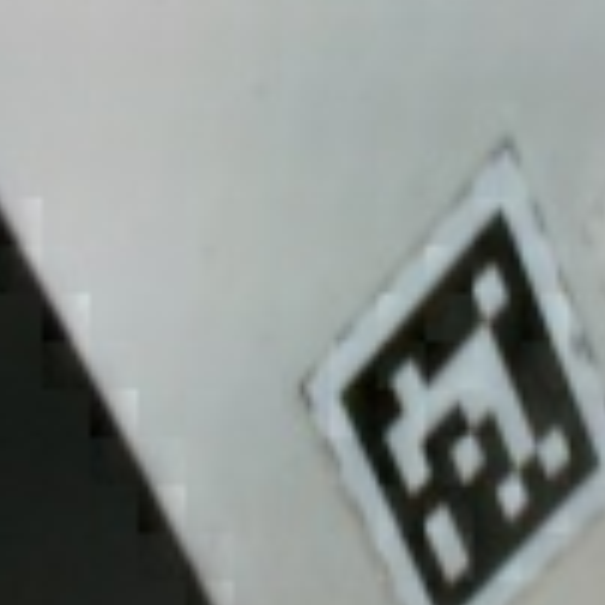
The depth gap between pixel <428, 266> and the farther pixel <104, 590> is 218 millimeters.
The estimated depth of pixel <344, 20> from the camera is 87 millimeters.
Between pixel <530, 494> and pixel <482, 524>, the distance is 5 millimeters.
